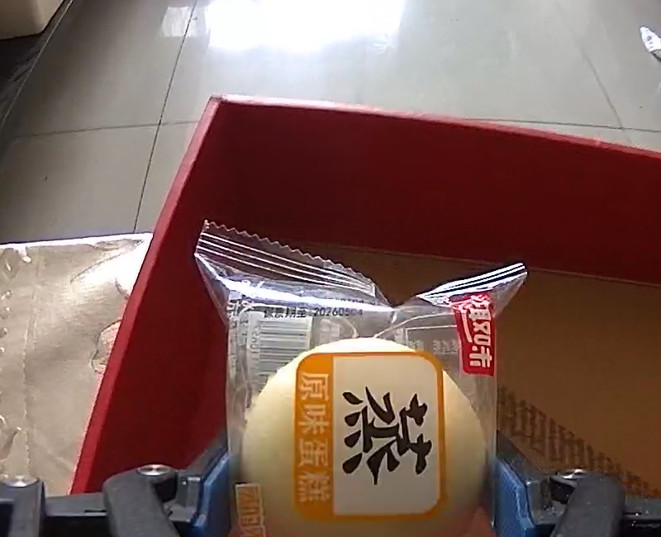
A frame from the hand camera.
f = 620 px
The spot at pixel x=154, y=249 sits 17 centimeters from the camera.
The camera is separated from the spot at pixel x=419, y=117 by 20 centimeters.
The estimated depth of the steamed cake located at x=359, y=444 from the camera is 11 centimeters.
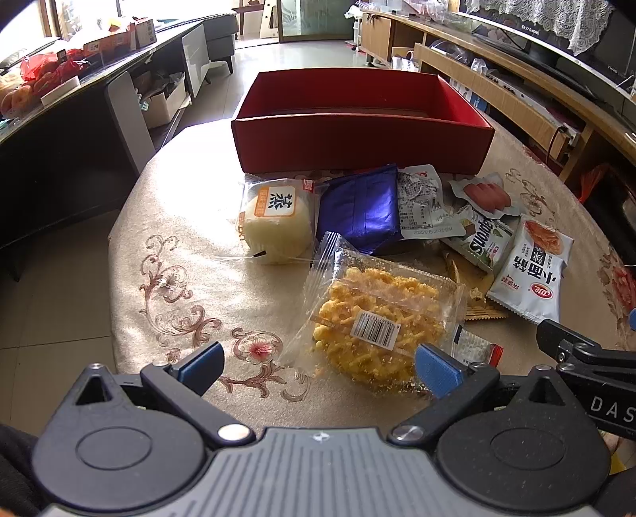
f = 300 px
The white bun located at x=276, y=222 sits 21 centimeters from the camera.
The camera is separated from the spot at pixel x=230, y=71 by 133 centimeters.
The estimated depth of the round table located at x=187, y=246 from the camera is 24 centimeters.
